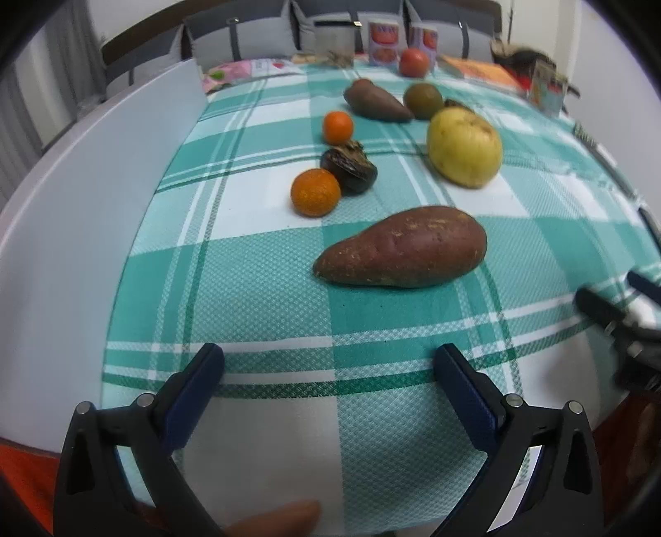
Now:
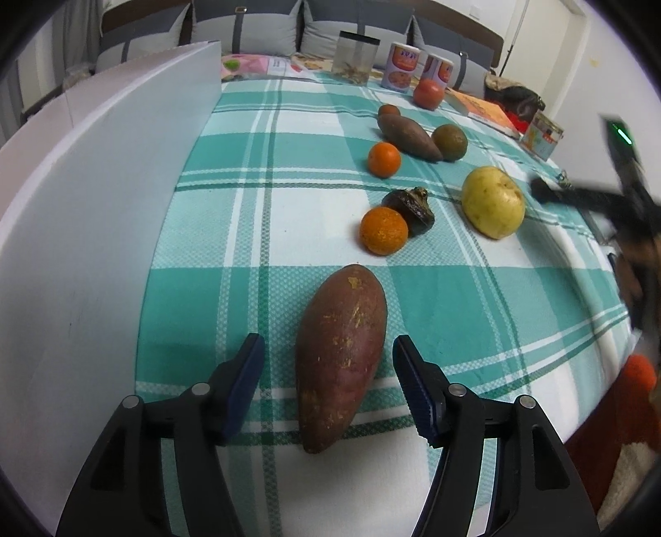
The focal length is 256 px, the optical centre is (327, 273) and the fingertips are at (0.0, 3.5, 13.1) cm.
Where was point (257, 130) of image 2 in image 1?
[230, 128]
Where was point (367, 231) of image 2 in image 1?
[292, 194]
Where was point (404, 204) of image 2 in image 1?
[330, 160]
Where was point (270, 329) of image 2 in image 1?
[198, 292]
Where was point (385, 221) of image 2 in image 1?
[308, 180]
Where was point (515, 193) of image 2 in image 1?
[483, 130]
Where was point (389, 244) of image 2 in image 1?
[312, 202]
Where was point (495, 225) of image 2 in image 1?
[464, 168]
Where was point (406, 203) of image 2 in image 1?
[332, 158]
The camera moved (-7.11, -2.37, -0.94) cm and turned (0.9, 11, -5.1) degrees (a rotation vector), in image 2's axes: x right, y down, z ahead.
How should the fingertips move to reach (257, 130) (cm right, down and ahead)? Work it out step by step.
Same point in image 1: (230, 128)
Lens distortion: too large to triangulate
Estimated depth ~ 24.3 cm
Right of the camera ~ -7.7 cm
Down from the camera ~ -15.8 cm
Offset = (right, down, depth) - fingertips = (-7.7, -15.8, 24.3) - (0.0, 3.5, 13.1) = (-7.7, -19.3, 11.2) cm
Between the fingers? no
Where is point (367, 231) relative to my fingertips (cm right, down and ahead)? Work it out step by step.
Same point in image 1: (292, 194)
Lens distortion: small
Corrected for the turn = (292, 194) rotated by (-0.9, -11, 5.1) degrees = (248, 190)
Disparity in x = 248 - 367 = -119 px
Pixels from centre = 248 - 327 = -79 px
Depth = (focal length * move right - pixels from centre * move ahead) / disparity = (256 * (-7.11) - (-79) * (-0.94)) / (-119) = (-1820.16 - 74.26) / (-119) = -1894.42 / (-119) = 15.9 cm
Right of the camera = (x - centre x) * depth / focal length = (367 - 327) * 15.9 / 256 = 2.5 cm
Down from the camera = (y - centre y) * depth / focal length = (231 - 273) * 15.9 / 256 = -2.6 cm
Offset = (right, down, depth) - fingertips = (2.5, -2.6, 15.9) - (0.0, 3.5, 13.1) = (2.5, -6.1, 2.8) cm
Between the fingers? no
